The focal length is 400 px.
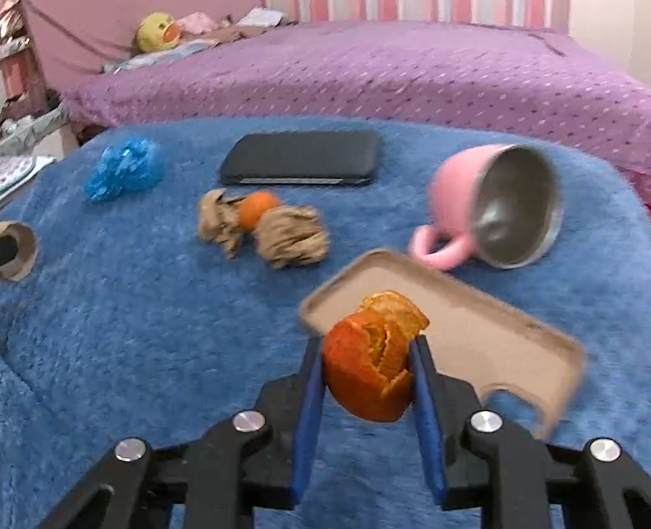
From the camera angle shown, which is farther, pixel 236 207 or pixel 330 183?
pixel 330 183

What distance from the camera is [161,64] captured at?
1418 mm

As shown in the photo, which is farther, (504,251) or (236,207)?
(236,207)

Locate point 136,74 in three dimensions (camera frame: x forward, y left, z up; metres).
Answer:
(1.315, 0.766, 0.727)

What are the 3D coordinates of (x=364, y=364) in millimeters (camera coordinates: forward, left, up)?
(102, -10, -26)

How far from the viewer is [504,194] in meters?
0.260

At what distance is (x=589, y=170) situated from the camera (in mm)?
313

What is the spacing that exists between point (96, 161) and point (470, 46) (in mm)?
1145

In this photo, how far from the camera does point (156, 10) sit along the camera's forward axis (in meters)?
1.777

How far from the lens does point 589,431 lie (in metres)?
0.144

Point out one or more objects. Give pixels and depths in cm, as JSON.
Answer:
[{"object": "wrapper", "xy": [125, 167], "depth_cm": 36.1}, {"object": "orange peel", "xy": [374, 361], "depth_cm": 10.2}, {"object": "tray", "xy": [481, 328], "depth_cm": 20.1}, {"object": "tube", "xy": [28, 256], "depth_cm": 23.3}, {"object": "blanket", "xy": [138, 335], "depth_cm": 23.1}]

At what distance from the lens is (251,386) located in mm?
197

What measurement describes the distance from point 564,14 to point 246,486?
2.621m

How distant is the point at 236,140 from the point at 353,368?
0.394 meters

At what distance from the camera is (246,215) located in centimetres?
26.9

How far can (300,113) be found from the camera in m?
1.019

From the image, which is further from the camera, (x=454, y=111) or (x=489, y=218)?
(x=454, y=111)

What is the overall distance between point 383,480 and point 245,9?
123.36 inches
